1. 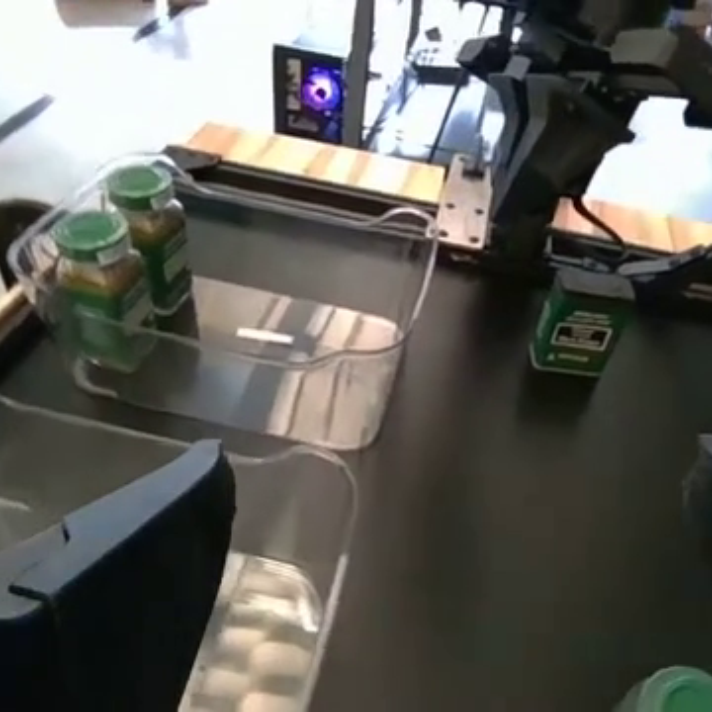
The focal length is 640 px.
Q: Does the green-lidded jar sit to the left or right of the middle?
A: left
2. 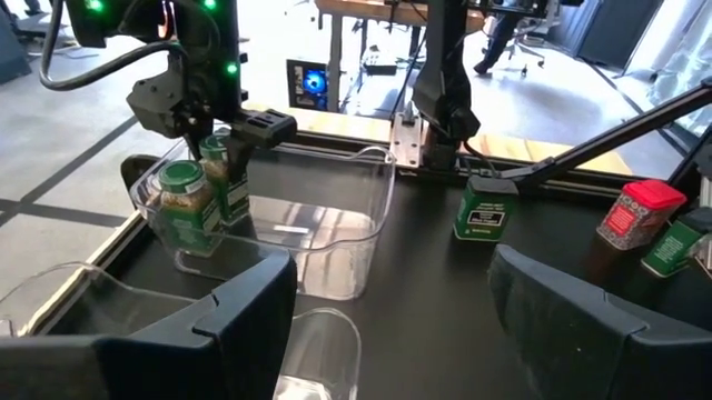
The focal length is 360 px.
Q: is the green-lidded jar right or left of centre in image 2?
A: left
